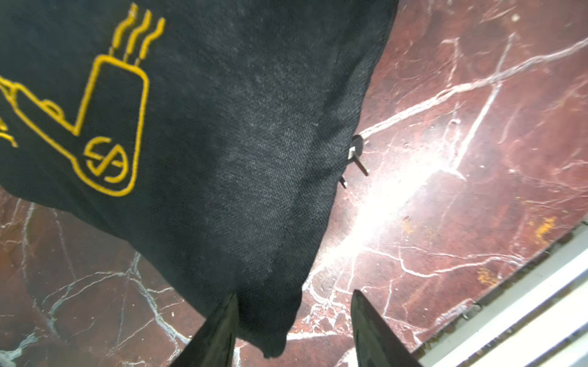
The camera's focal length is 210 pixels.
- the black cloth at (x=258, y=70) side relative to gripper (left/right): left
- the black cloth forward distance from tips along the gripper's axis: 0.037 m
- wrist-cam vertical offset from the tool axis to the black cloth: up 0.088 m
